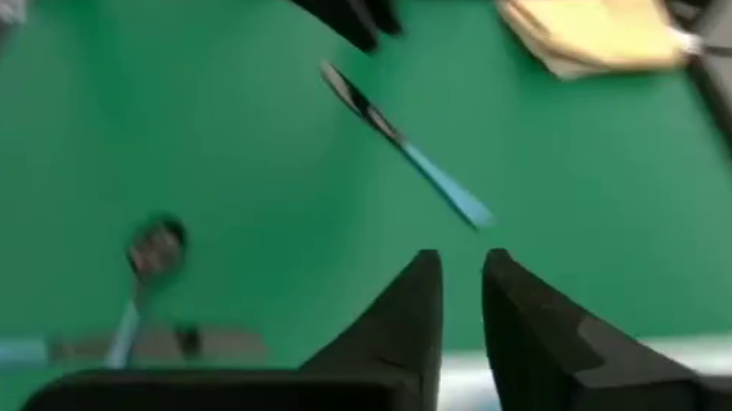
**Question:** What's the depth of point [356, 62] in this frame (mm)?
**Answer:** roughly 498 mm

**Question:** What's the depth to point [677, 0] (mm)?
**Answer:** roughly 601 mm

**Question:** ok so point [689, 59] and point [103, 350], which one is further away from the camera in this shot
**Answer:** point [689, 59]

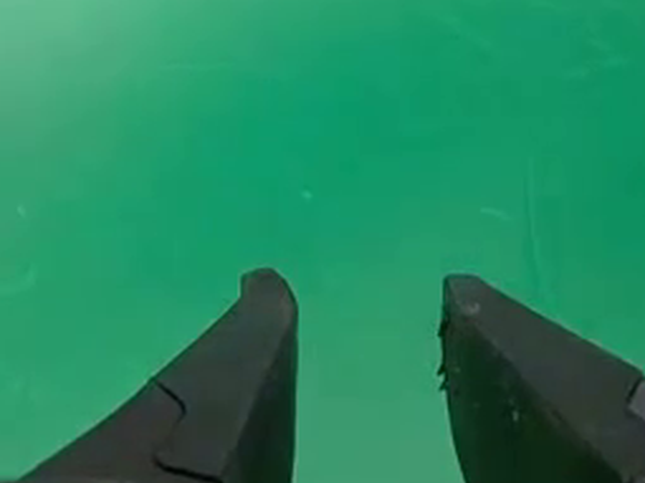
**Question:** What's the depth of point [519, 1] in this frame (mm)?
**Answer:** roughly 270 mm

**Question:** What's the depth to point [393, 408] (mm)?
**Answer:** roughly 198 mm

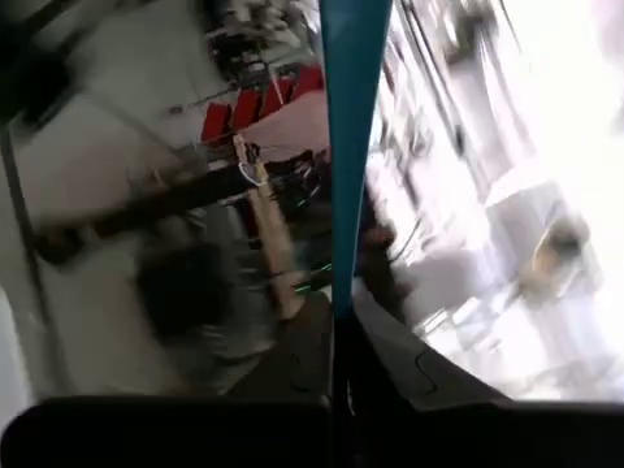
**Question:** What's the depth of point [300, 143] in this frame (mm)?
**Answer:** roughly 3089 mm

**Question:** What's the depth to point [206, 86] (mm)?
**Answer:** roughly 3427 mm

